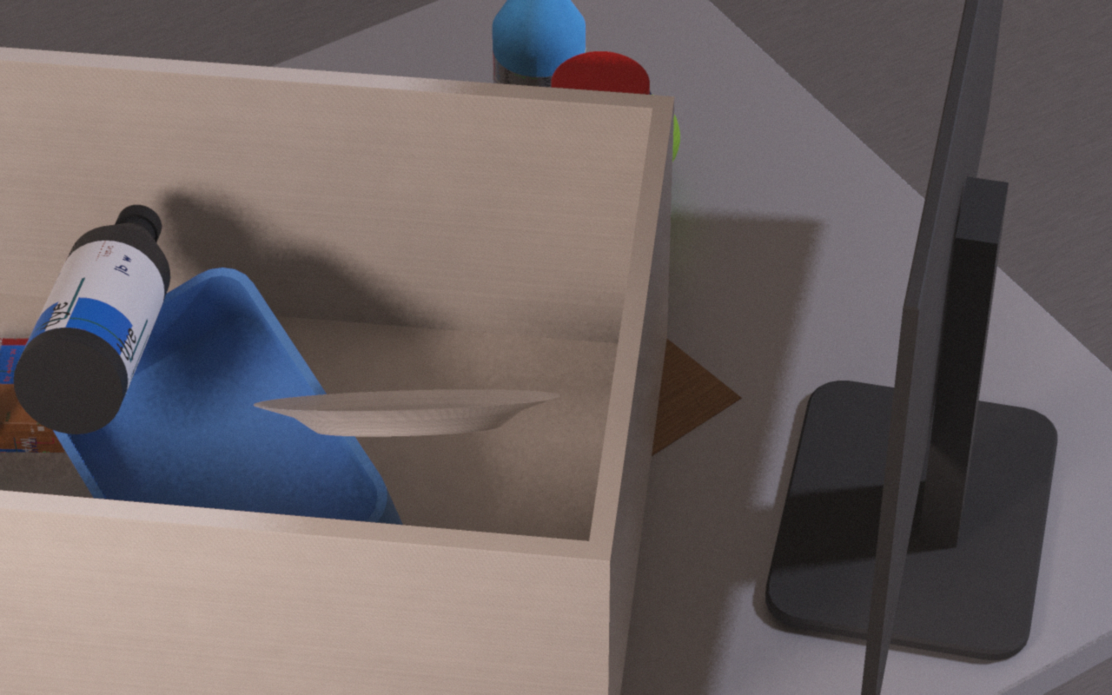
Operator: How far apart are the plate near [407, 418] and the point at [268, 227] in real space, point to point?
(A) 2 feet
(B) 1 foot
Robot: B
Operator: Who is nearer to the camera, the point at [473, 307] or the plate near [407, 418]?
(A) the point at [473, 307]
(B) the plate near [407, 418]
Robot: B
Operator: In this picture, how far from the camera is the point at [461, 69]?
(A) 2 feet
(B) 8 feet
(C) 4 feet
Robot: B
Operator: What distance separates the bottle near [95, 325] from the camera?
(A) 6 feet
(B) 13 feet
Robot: A
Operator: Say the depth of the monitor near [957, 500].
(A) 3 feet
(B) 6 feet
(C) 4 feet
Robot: B
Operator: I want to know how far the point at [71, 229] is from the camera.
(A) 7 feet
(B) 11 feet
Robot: A
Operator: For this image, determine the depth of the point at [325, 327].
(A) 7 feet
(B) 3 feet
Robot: A
